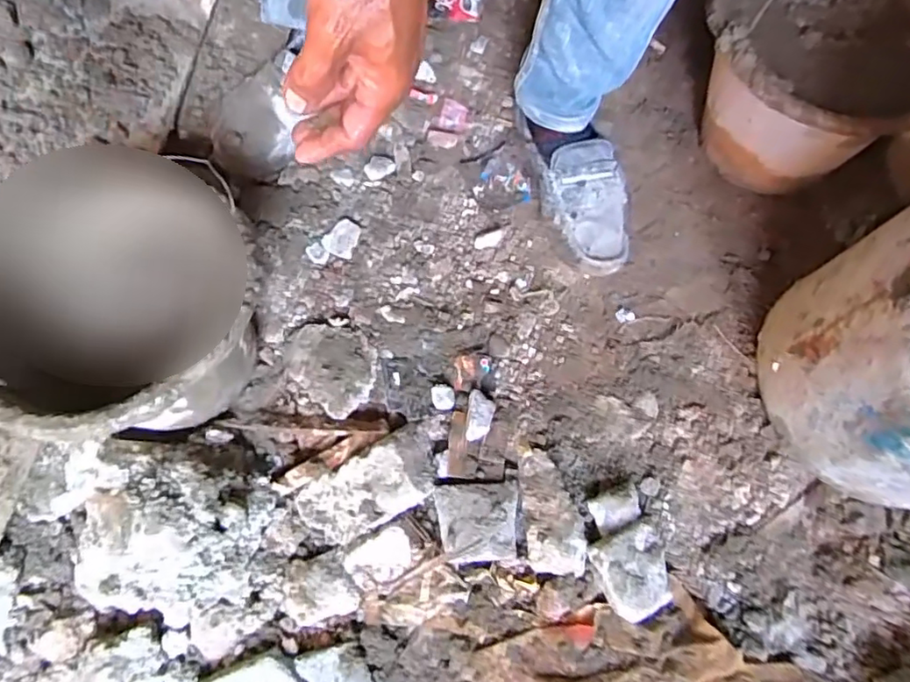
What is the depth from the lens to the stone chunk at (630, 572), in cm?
54.2
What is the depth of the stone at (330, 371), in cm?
62.5
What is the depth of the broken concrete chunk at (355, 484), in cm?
58.7
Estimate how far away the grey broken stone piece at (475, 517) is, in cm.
57.2
